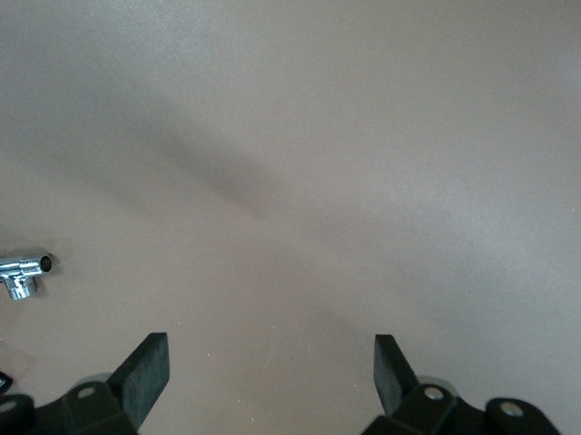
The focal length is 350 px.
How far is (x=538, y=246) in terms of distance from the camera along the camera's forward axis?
0.305 meters

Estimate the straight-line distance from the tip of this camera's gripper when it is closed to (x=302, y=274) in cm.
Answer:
15.2

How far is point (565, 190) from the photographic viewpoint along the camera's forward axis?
29.3 cm

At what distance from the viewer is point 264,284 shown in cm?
31.7

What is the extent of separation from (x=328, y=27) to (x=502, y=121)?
0.516ft

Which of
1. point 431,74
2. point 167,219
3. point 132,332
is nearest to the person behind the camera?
point 431,74

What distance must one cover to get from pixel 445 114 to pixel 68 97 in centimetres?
30.2

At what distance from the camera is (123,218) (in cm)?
30.4

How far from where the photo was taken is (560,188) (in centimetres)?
29.3

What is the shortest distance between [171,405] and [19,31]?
1.157 feet

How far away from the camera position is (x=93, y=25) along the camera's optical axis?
26.7 cm

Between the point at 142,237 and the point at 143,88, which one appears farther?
the point at 142,237

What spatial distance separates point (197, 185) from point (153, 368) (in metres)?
0.185

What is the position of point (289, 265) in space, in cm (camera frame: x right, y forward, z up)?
(-0.4, 31.2, -3.9)

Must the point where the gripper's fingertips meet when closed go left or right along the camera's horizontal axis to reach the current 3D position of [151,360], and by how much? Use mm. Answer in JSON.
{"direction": "left", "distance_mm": 44}

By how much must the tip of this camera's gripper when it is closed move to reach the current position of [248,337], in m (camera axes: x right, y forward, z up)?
(-0.032, 0.166, -0.047)

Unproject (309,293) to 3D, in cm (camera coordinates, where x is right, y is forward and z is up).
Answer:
(1.4, 31.9, -6.5)

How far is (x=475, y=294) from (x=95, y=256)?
34.3 centimetres

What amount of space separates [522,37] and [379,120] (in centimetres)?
12.2

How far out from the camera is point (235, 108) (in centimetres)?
28.1

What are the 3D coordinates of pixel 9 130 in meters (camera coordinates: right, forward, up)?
(-0.234, 0.287, 0.075)

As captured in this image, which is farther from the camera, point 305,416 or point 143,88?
point 305,416

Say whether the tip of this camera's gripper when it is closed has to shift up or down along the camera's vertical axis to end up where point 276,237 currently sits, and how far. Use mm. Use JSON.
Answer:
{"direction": "up", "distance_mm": 48}

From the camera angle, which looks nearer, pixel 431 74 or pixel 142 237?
pixel 431 74

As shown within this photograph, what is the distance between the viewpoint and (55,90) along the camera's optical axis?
0.279 meters

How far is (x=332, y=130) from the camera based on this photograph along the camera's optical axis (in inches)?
11.18

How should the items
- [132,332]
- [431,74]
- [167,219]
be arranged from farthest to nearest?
1. [132,332]
2. [167,219]
3. [431,74]
